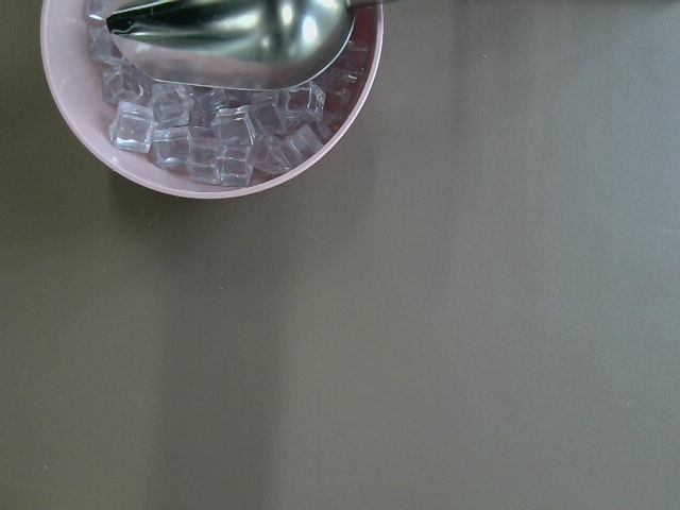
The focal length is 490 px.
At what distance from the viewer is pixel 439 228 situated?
1.223 feet

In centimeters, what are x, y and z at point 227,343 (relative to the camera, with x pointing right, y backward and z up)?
(-8.6, -37.4, -6.9)

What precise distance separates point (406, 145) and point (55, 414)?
1.111 feet

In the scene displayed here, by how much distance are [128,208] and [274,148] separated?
142mm

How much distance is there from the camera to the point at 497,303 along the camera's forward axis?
0.370 metres

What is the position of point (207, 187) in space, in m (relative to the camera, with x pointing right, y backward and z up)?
(-0.086, -0.315, 0.042)

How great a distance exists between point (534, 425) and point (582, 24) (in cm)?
30.6

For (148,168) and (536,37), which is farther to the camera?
(536,37)

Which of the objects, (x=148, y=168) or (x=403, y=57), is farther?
(x=403, y=57)

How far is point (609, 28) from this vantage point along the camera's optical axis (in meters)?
0.374

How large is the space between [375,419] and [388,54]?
0.278 metres

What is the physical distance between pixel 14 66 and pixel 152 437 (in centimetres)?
30.9

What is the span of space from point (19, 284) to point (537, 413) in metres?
0.407

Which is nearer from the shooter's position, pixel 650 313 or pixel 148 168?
pixel 148 168

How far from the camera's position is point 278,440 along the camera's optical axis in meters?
0.371

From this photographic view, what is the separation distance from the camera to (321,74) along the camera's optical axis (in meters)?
0.316

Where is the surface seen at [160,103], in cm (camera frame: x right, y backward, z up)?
(-11.7, -32.0, 9.8)

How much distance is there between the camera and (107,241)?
0.378 m

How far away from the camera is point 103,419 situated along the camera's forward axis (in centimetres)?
37.5

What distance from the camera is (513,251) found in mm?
371

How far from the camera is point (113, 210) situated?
37.9 centimetres
